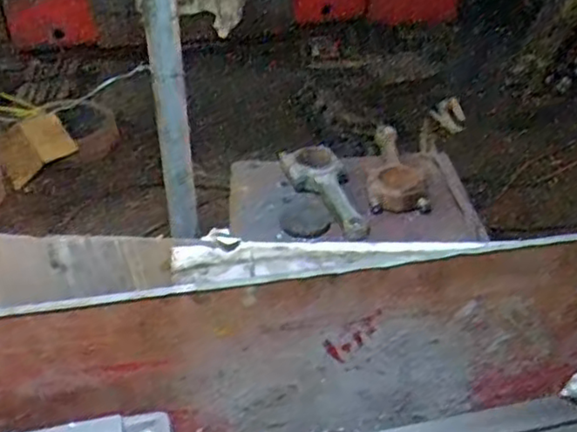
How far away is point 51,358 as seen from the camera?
3.686ft

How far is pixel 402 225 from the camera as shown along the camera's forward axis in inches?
53.41

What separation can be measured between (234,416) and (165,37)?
73.0 centimetres

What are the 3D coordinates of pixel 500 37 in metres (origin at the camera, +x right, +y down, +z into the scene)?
(0.822, -0.689, 2.603)

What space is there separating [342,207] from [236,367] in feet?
1.24

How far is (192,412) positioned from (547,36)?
185.2 cm

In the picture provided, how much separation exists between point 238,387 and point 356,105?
1.74 m

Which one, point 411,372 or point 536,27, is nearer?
point 411,372

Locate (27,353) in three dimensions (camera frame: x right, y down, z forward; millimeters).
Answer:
(-443, 232, 1127)

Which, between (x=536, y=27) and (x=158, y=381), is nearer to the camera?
(x=158, y=381)

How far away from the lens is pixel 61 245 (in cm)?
112.6

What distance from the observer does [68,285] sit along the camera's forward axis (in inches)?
46.58

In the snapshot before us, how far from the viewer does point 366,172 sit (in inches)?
56.97

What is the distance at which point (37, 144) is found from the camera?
8.671ft

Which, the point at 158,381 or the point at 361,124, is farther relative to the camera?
the point at 361,124

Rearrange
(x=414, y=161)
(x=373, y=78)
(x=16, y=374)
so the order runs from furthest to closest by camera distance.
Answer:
(x=373, y=78)
(x=414, y=161)
(x=16, y=374)

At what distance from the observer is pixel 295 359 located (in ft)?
4.08

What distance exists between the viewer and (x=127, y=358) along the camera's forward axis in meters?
1.12

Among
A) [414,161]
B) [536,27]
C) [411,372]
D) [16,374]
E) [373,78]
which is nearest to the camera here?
[16,374]

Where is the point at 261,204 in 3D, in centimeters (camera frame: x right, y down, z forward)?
(-6.0, -2.5, 145.2)

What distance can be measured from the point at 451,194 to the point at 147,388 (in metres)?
0.70

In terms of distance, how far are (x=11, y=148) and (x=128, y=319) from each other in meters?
1.85

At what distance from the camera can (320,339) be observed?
3.971 feet
